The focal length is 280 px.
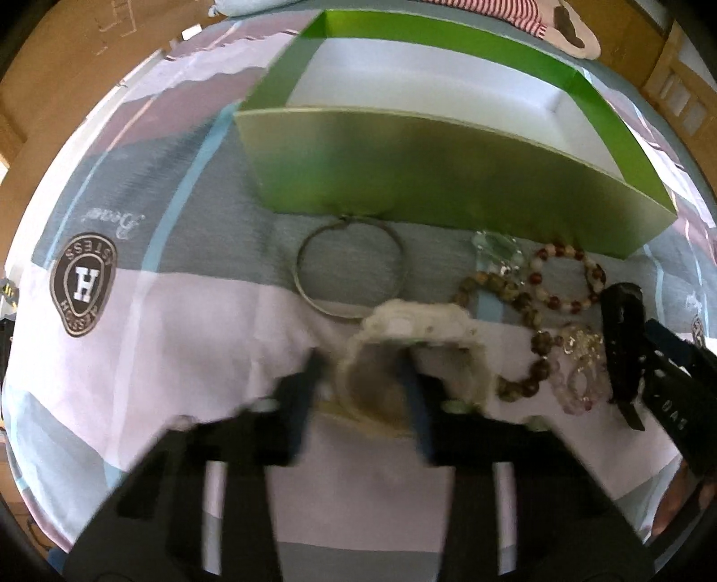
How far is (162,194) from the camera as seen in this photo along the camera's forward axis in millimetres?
162

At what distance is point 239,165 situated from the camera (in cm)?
16.9

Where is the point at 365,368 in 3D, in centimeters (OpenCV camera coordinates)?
(0.3, 3.7, 11.9)

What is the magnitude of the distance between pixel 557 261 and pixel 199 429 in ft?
0.681

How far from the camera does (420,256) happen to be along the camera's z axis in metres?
0.146

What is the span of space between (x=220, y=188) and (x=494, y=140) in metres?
0.165

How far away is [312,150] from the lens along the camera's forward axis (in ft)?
0.349

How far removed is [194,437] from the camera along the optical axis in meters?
0.063

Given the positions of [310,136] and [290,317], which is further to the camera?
[290,317]

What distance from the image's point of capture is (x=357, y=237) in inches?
5.87

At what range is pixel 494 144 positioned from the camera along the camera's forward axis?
0.091 metres

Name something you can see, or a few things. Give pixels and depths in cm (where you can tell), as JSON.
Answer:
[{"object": "green box", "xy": [430, 165], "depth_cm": 10.9}, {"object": "thin metal bangle", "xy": [350, 268]}, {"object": "red-and-cream bead bracelet", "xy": [565, 277]}, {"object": "brown bead bracelet", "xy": [524, 308]}, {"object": "white watch", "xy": [416, 327], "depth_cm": 9.9}]

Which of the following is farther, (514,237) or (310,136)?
(514,237)

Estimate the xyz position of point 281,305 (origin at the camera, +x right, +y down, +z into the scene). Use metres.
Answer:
(-0.039, 0.010, 0.134)

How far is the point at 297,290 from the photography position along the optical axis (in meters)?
0.138

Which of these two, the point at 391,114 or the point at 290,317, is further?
the point at 290,317

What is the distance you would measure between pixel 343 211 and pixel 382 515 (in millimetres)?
160

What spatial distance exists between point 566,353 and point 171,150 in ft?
1.086
